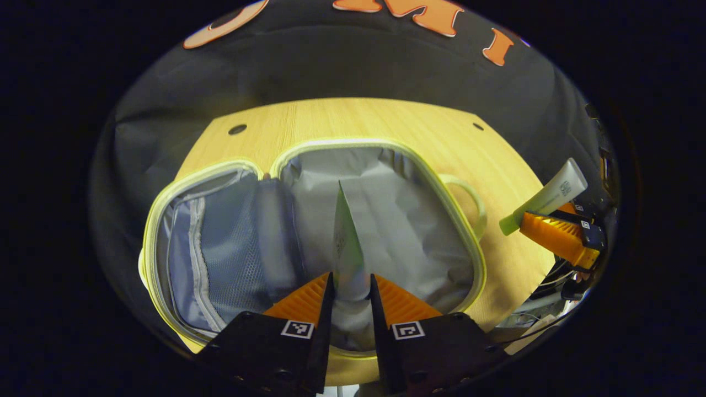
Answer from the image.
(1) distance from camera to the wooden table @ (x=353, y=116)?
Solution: 0.433 m.
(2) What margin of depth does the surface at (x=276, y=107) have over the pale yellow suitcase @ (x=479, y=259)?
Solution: 0.259 m.
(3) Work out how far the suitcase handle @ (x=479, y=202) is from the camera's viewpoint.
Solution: 0.227 m.
